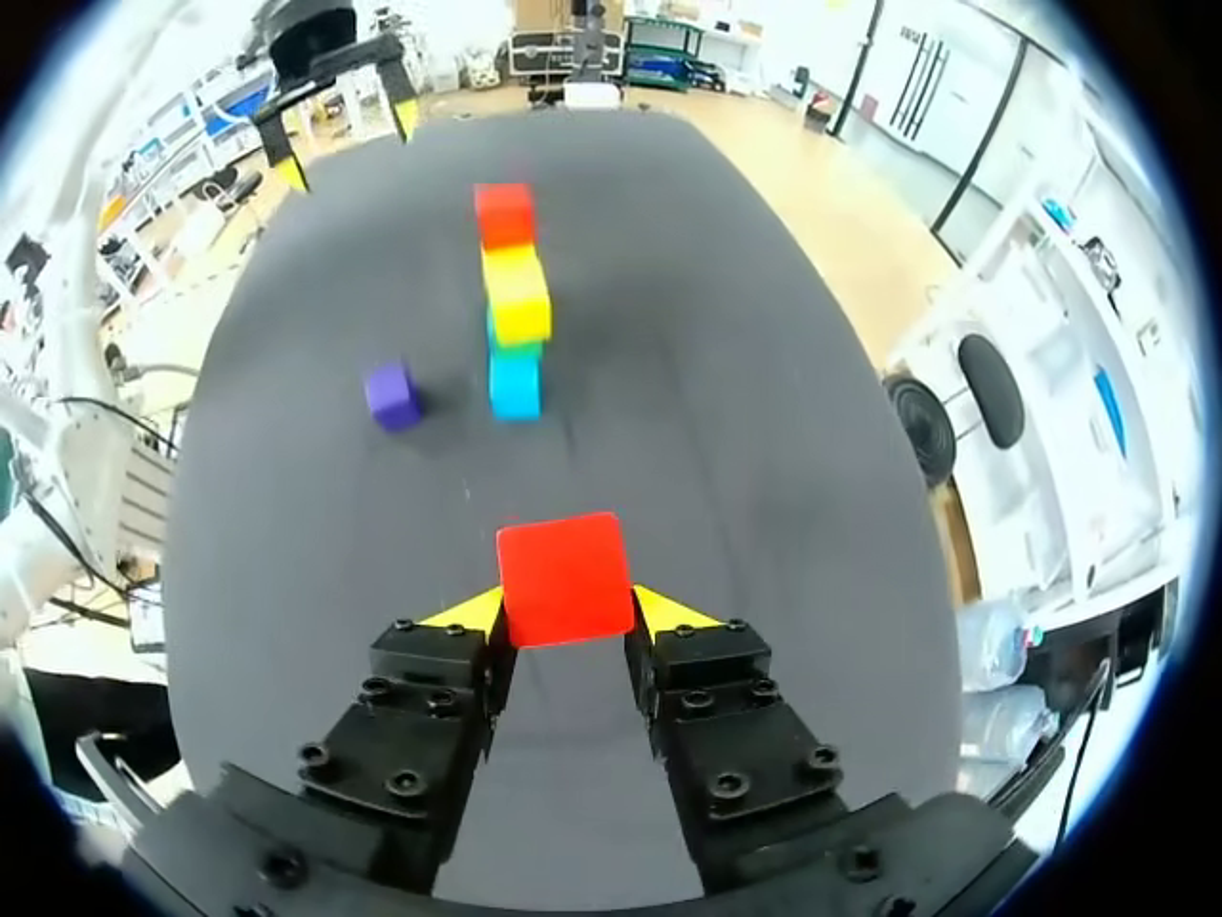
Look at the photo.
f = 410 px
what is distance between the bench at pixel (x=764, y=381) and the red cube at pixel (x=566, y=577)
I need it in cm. 25.6 cm
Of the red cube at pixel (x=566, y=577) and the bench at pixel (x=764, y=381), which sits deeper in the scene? It would be the bench.
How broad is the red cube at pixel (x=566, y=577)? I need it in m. It's about 0.032 m across.
